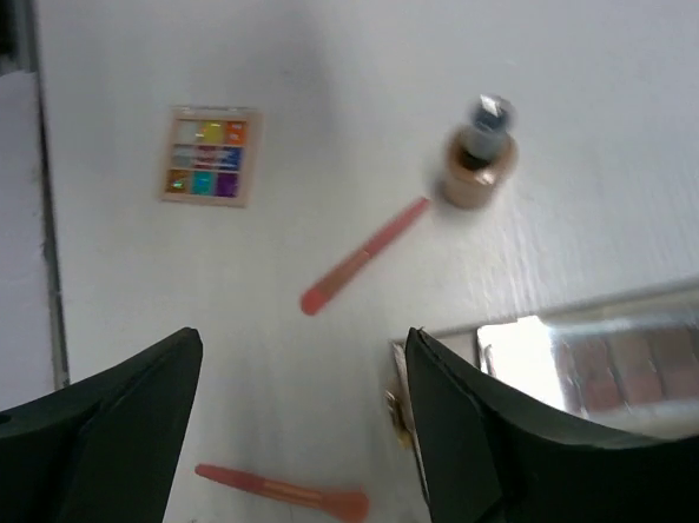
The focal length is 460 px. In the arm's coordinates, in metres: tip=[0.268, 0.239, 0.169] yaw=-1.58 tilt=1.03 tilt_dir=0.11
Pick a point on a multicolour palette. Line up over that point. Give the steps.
Multicolour palette: pixel (210, 156)
Where the gripper would land: (356, 347)
Offset right in the picture ≈ -0.106 m
Offset up in the picture ≈ 0.136 m
Picture right, in the arm's axes = (cos(yaw), sin(yaw)) = (cos(-1.58), sin(-1.58)) = (-0.009, -1.000)
Picture up, in the arm's axes = (-sin(yaw), cos(yaw)) = (1.000, -0.009)
Move = offset right * picture right + offset up * picture up = -0.106 * (-0.009, -1.000) + 0.136 * (1.000, -0.009) = (0.137, 0.105) m
Goal = tip + move = (0.268, 0.239) + (0.137, 0.105) = (0.405, 0.344) m
Distance to move = sqrt(0.137^2 + 0.105^2) = 0.173 m
Already lined up (within 0.02 m)? 0.173 >= 0.02, so no
